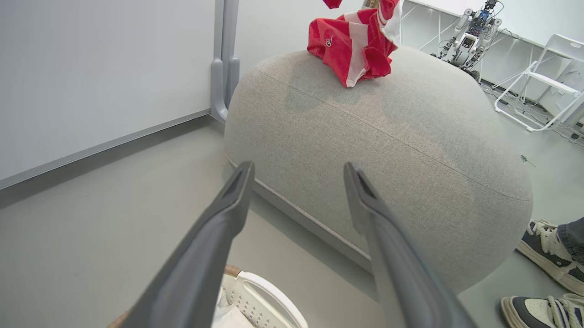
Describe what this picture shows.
A gripper's two grey fingers point toward a rounded grey upholstered seat with a red and white piece of fabric on it, with a white basket below, a person's sneakers at the right, and a robot and a white folding chair in the background.

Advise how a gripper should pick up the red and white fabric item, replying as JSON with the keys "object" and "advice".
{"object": "red and white fabric item", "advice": "Pinch a raised fold of the cloth between the fingers, close gently but firmly, and lift slowly so it does not slip or snag."}

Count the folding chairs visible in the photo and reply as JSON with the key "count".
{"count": 1}

Find the depth of the spot at pixel (506, 70). Tell me briefly.
The spot at pixel (506, 70) sits about 118 in away.

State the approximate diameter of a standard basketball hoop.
A standard basketball hoop is about 46 centimetres (18 inches) in diameter.

distance from camera to the spot at pixel (157, 198)? Tell me briefly.
Its depth is about 20 in.

